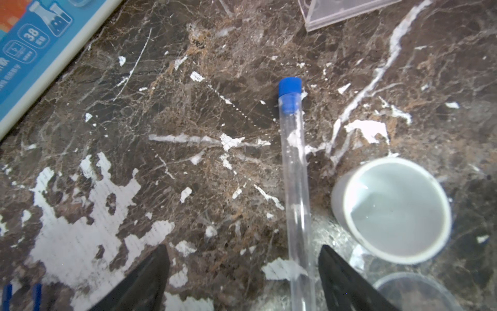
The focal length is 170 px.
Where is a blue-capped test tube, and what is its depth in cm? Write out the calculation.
Location: (302, 284)
Edges: (285, 195), (308, 193)
Span in pixels = sqrt((308 - 285)^2 + (195 - 193)^2) = 23 px
Physical span: about 1.6 cm
Distance from the camera = focal length * physical span / span in pixels = 170 * 1.6 / 23 = 11.8 cm
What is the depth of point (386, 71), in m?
0.125
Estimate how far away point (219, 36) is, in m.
0.142
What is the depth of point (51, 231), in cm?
13.4
